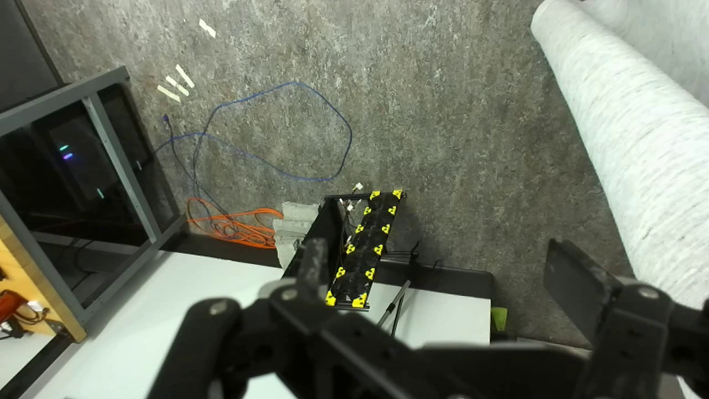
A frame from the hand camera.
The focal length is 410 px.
* **the surface at (289, 42) distance from lens (m):** 1.59
* **distance from camera to the surface at (270, 213) (m):** 2.12
* **the surface at (148, 384) z-depth (m):** 1.58
* **camera range to the surface at (615, 308) (m):** 0.11
